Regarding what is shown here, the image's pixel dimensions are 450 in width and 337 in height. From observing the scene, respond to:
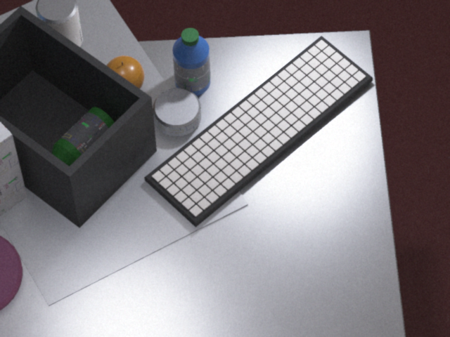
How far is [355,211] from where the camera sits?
9.009ft

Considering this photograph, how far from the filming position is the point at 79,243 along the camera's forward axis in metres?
2.72

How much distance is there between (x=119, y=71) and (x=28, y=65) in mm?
178

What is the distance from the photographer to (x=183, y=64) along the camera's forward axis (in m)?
2.79

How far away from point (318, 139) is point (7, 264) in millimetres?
585

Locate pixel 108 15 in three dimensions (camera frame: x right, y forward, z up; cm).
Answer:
(-21.5, 296.9, 28.4)

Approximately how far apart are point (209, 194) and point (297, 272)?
205mm

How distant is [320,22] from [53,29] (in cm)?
111.2

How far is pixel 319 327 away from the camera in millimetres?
2633

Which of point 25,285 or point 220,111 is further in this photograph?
point 220,111

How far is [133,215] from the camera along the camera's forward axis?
9.010 ft

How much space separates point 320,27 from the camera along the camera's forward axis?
146.29 inches

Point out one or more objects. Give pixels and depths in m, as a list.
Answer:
- can (176, 111): 2.813 m

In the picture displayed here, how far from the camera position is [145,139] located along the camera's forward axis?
2744 millimetres

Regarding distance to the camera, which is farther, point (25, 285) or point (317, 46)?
point (317, 46)

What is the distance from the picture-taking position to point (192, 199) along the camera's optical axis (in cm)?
274.2

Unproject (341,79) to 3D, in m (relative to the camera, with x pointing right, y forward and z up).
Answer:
(0.208, 2.868, 0.159)

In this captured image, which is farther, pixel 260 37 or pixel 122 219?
pixel 260 37
